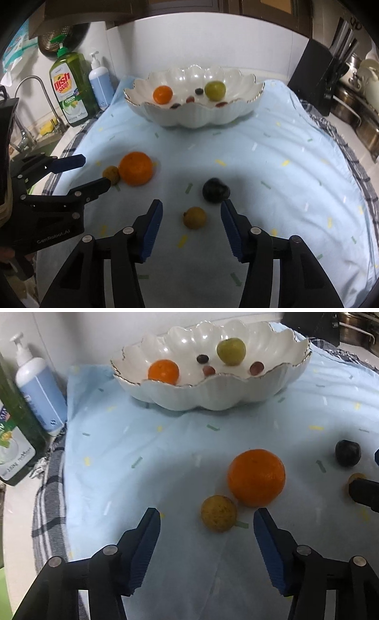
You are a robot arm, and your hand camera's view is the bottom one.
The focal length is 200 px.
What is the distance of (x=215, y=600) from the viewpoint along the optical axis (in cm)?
11.1

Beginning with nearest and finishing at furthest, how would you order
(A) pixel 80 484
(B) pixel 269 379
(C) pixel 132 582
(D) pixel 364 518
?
(C) pixel 132 582 → (D) pixel 364 518 → (B) pixel 269 379 → (A) pixel 80 484

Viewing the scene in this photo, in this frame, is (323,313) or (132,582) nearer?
(132,582)

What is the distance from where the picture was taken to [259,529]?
0.099 m

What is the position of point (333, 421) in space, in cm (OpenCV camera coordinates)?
(17.2, -5.3, 19.1)

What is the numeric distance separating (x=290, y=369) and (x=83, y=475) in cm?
24.4

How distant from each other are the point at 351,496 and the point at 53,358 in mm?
449

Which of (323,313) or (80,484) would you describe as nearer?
(80,484)

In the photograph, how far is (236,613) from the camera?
0.336 feet

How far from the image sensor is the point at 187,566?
13.0cm

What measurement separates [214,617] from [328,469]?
0.158 m

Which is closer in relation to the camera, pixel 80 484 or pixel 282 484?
pixel 282 484

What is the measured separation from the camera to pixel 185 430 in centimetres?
21.9

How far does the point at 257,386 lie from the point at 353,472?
0.419 ft

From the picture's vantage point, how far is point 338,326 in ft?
1.069

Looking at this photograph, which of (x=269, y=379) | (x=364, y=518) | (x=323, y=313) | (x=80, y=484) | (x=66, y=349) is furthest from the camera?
(x=323, y=313)

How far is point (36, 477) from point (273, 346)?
0.424 meters

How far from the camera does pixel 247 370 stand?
0.280 metres

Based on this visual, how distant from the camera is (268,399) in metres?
0.234

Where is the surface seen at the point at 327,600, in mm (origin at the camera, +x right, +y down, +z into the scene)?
(92, 95, 90)

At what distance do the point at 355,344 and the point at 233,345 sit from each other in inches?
20.26

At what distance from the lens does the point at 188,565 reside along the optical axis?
0.130 meters

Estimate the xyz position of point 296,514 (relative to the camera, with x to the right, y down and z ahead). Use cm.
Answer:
(8.3, 3.9, 13.9)
